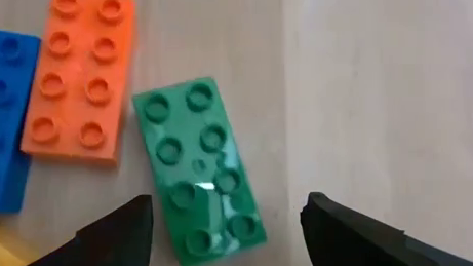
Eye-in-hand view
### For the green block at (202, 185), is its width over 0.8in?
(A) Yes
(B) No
(A) Yes

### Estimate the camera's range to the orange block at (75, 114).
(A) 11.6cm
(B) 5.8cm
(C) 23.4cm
(A) 11.6cm

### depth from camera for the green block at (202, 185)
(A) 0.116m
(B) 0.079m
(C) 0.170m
(A) 0.116m

